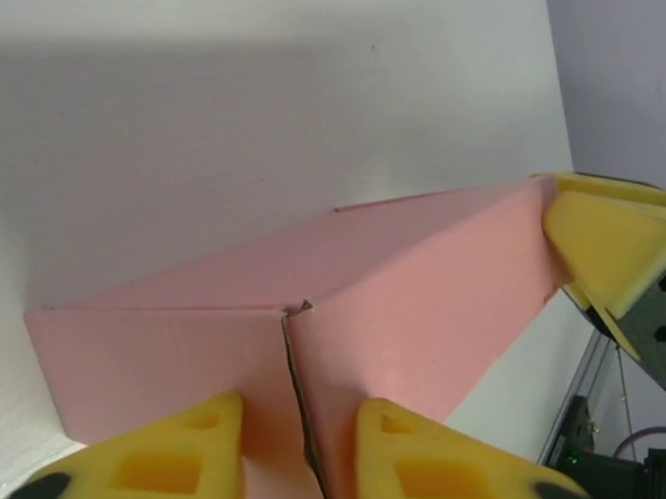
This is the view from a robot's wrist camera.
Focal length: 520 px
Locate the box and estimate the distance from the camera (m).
(406, 275), 0.107 meters
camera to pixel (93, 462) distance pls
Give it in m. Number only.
0.067
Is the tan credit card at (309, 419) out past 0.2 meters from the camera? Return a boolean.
No tan credit card in view.
